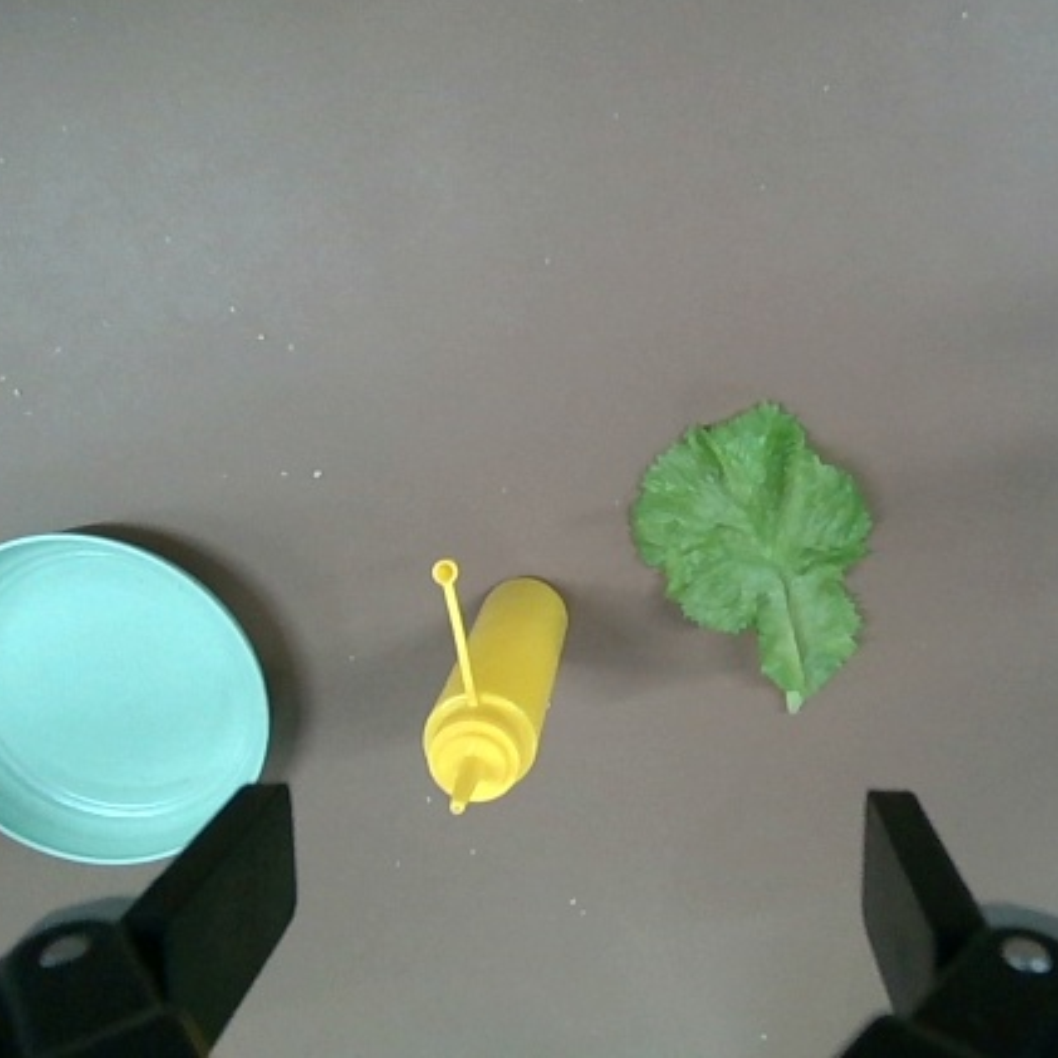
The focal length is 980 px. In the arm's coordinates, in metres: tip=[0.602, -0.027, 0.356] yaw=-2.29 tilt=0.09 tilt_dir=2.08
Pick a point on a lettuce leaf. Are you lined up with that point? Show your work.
Lettuce leaf: pixel (755, 529)
Going straight down, the gripper lands at: (646, 435)
Gap right in the image ≈ 0.057 m
Gap up in the image ≈ -0.048 m
Image right, in the arm's axes = (cos(yaw), sin(yaw)) = (cos(-2.29), sin(-2.29)) = (-0.659, -0.752)
Image up, in the arm's axes = (-sin(yaw), cos(yaw)) = (0.752, -0.659)
Move = gap right * image right + gap up * image up = 0.057 * (-0.659, -0.752) + (-0.048) * (0.752, -0.659) = (-0.074, -0.011) m
Target = tip + move = (0.602, -0.027) + (-0.074, -0.011) = (0.528, -0.038) m
Distance to move = sqrt((-0.074)^2 + (-0.011)^2) = 0.075 m
Lined up (within 0.02 m)? 0.075 >= 0.02, so no
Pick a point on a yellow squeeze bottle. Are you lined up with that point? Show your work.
Yellow squeeze bottle: pixel (481, 732)
Going straight down, the gripper lands at: (646, 435)
Gap right in the image ≈ -0.064 m
Gap up in the image ≈ -0.094 m
Image right, in the arm's axes = (cos(yaw), sin(yaw)) = (cos(-2.29), sin(-2.29)) = (-0.659, -0.752)
Image up, in the arm's axes = (-sin(yaw), cos(yaw)) = (0.752, -0.659)
Move = gap right * image right + gap up * image up = -0.064 * (-0.659, -0.752) + (-0.094) * (0.752, -0.659) = (-0.029, 0.110) m
Target = tip + move = (0.602, -0.027) + (-0.029, 0.110) = (0.573, 0.083) m
Distance to move = sqrt((-0.029)^2 + 0.110^2) = 0.114 m
Lined up (within 0.02 m)? 0.114 >= 0.02, so no
